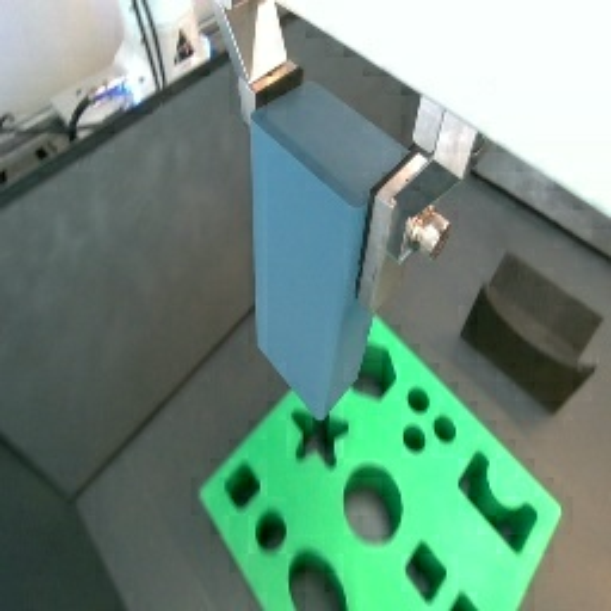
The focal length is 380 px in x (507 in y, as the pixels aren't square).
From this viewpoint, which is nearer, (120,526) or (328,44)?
(120,526)

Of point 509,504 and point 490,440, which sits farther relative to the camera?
point 490,440

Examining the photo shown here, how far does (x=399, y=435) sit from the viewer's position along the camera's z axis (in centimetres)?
35.8

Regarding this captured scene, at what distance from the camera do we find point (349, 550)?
1.028 feet

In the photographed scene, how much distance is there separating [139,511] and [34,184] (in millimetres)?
266

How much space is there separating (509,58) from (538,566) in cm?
40.7

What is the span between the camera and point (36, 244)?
0.359m

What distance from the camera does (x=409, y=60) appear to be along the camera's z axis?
7.7 centimetres

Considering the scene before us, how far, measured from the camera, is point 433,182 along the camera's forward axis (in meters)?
0.101

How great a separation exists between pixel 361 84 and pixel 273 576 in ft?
1.673

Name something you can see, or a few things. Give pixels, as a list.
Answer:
- board (258, 488)

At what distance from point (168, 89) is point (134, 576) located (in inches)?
15.73

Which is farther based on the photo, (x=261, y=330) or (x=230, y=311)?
(x=230, y=311)

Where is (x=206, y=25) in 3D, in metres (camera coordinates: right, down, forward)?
(-0.217, -0.502, 0.875)

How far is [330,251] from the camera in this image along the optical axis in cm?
12.6

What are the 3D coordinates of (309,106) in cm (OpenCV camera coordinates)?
(0.4, -5.6, 13.7)

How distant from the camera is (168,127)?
1.381 ft

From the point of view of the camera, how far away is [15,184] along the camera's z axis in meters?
0.372
